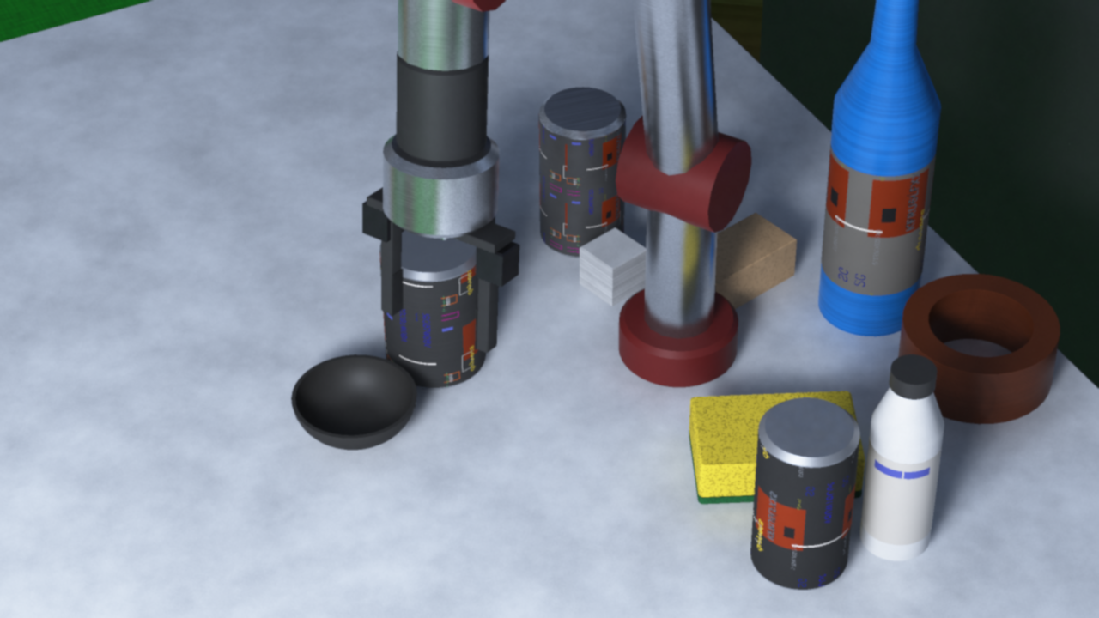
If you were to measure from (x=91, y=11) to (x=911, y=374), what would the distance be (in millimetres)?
2466

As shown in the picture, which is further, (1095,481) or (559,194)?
(559,194)

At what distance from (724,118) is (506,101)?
0.604 feet

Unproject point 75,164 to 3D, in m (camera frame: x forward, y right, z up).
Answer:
(2.100, -0.387, 0.118)

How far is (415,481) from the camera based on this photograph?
1.810 m

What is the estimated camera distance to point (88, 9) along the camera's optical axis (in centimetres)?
390.1

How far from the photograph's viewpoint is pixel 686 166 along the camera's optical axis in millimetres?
1768

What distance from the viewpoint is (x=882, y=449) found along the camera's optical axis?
169.2cm

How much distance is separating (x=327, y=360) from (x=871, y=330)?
40.7 centimetres

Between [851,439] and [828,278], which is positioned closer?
[851,439]

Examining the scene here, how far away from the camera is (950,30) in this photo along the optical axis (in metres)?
2.352

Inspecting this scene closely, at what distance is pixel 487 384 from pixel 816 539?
1.024 feet

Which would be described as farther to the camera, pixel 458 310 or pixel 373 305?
pixel 373 305

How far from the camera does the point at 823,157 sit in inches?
82.76

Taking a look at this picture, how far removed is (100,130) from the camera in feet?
7.009

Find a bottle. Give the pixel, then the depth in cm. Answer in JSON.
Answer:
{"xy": [903, 463], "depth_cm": 169.0}

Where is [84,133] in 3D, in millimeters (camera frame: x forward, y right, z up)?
(2133, -386, 146)

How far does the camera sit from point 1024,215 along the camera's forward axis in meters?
2.334
